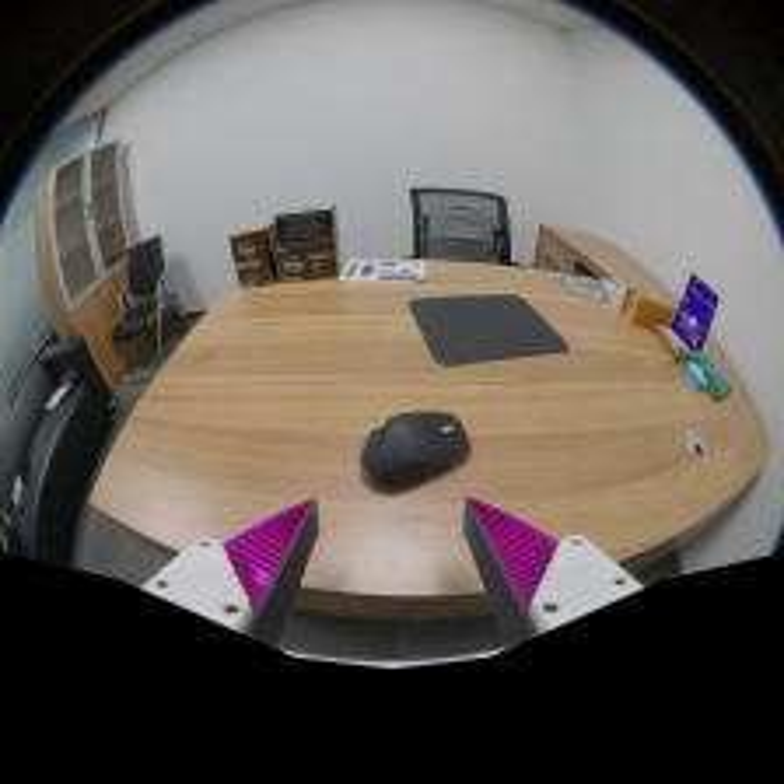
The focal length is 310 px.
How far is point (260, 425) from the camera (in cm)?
36.0
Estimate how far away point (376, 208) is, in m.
1.614
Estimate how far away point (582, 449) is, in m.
0.324
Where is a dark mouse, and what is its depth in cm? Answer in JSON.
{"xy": [411, 449], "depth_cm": 28.7}
